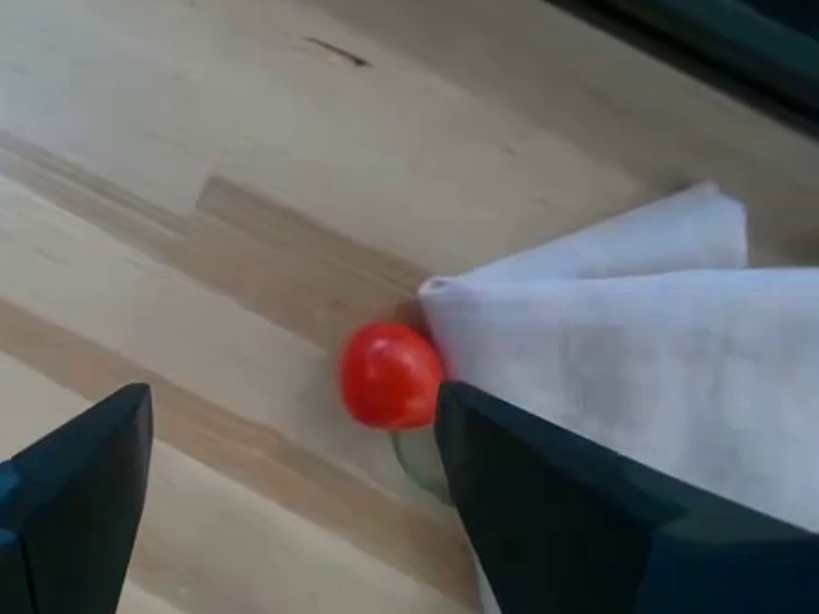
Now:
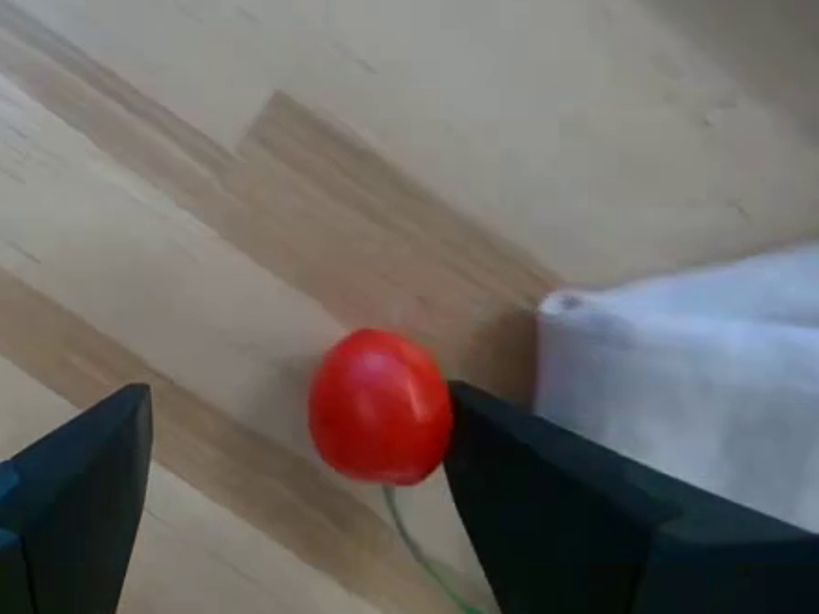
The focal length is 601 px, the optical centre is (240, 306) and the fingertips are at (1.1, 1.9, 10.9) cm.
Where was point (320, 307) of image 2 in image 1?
[272, 320]
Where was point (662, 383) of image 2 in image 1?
[510, 333]
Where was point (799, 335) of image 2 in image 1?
[602, 284]
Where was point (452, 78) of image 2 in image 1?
[331, 150]
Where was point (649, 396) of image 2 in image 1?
[504, 344]
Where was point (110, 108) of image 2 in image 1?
[106, 203]
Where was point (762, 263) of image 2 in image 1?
[570, 240]
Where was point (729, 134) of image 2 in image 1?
[529, 158]
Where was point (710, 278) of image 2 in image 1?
[534, 255]
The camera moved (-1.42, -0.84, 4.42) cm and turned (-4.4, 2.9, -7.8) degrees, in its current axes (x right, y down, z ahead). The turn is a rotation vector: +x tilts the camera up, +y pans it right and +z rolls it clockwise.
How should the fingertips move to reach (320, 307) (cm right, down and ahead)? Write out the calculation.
Match in image 1: (272, 320)
Lens distortion: small
Without the rotation = (272, 320) rotated by (4.4, -2.9, 7.8) degrees = (243, 276)
Disparity in x = 243 - 320 = -77 px
Pixels from centre = 243 - 240 = 3 px
Depth = (focal length * move right - pixels from centre * move ahead) / disparity = (601 * (-1.42) - 3 * 4.42) / (-77) = (-853.42 - 13.26) / (-77) = -866.68 / (-77) = 11.3 cm
Right of the camera = (x - centre x) * depth / focal length = (320 - 240) * 11.3 / 601 = 1.5 cm
Down from the camera = (y - centre y) * depth / focal length = (307 - 306) * 11.3 / 601 = 0.0 cm
Offset = (right, down, depth) - fingertips = (1.5, 0.0, 11.3) - (1.1, 1.9, 10.9) = (0.4, -1.9, 0.4) cm
Between the fingers? maybe
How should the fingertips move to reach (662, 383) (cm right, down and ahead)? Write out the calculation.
Match in image 1: (510, 333)
Lens distortion: small
Without the rotation = (510, 333) rotated by (4.4, -2.9, 7.8) degrees = (471, 320)
Disparity in x = 471 - 662 = -191 px
Pixels from centre = 471 - 240 = 231 px
Depth = (focal length * move right - pixels from centre * move ahead) / disparity = (601 * (-1.42) - 231 * 4.42) / (-191) = (-853.42 - 1021.02) / (-191) = -1874.44 / (-191) = 9.8 cm
Right of the camera = (x - centre x) * depth / focal length = (662 - 240) * 9.8 / 601 = 6.9 cm
Down from the camera = (y - centre y) * depth / focal length = (383 - 306) * 9.8 / 601 = 1.3 cm
Offset = (right, down, depth) - fingertips = (6.9, 1.3, 9.8) - (1.1, 1.9, 10.9) = (5.8, -0.6, -1.1) cm
Between the fingers? no
